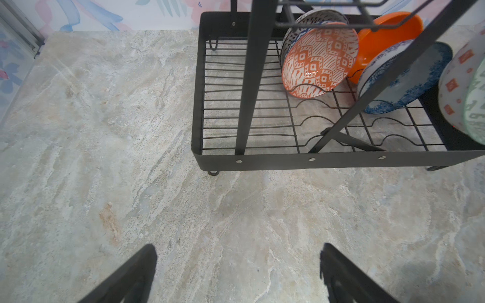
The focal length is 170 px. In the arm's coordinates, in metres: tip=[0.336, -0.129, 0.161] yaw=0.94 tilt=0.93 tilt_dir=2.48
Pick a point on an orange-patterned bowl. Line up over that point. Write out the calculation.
Orange-patterned bowl: pixel (319, 60)
Where the gripper would land: (233, 246)
Error right in the picture: about 0.153 m
Error up in the picture: about 0.284 m
Picture right, in the arm's axes = (cos(yaw), sin(yaw)) = (cos(0.94), sin(0.94)) = (0.590, 0.808)
Picture up, in the arm's axes = (-sin(yaw), cos(yaw)) = (-0.808, 0.590)
Move = error right * picture right + error up * picture up = 0.153 * (0.590, 0.808) + 0.284 * (-0.808, 0.590) = (-0.139, 0.291) m
Goal = tip + move = (0.336, -0.129) + (-0.139, 0.291) = (0.197, 0.162) m
Length of the move = sqrt((-0.139)^2 + 0.291^2) = 0.322 m
Lined up to begin with (within 0.02 m)? 0.322 >= 0.02, so no
